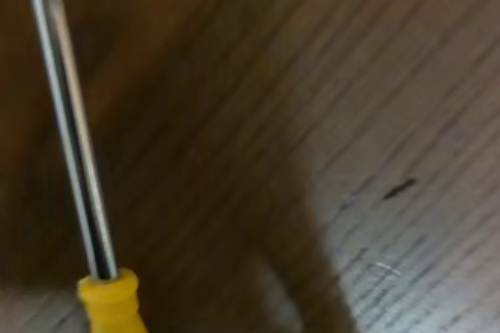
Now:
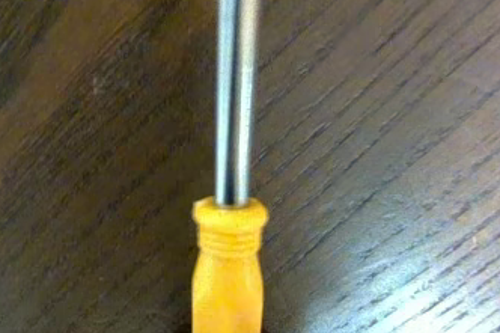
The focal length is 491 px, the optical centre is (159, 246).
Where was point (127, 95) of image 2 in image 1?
[26, 197]
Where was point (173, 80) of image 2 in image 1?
[62, 182]
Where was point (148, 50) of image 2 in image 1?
[38, 161]
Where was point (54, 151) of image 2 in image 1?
out of view
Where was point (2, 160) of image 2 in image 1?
out of view
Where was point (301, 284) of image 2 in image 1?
out of view
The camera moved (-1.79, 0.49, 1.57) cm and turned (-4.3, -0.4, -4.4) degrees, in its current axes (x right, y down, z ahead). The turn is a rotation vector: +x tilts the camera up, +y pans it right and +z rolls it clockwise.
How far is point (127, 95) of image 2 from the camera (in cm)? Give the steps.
In image 1: (26, 197)
Lens distortion: small
Corrected for the turn = (26, 197) rotated by (4.3, 0.4, 4.4) degrees = (34, 150)
Parallax in x = 34 - 127 = -93 px
Pixels from centre = 34 - 159 = -125 px
Depth = (focal length × move right - pixels from centre × move ahead) / parallax = (491 × (-1.79) - (-125) × 1.57) / (-93) = (-878.89 - (-196.25)) / (-93) = -682.64 / (-93) = 7.3 cm
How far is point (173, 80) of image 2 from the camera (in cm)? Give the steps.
In image 1: (62, 182)
Lens distortion: small
Corrected for the turn = (62, 182) rotated by (4.3, 0.4, 4.4) degrees = (71, 137)
Parallax in x = 71 - 173 = -102 px
Pixels from centre = 71 - 159 = -88 px
Depth = (focal length × move right - pixels from centre × move ahead) / parallax = (491 × (-1.79) - (-88) × 1.57) / (-102) = (-878.89 - (-138.16)) / (-102) = -740.73 / (-102) = 7.3 cm
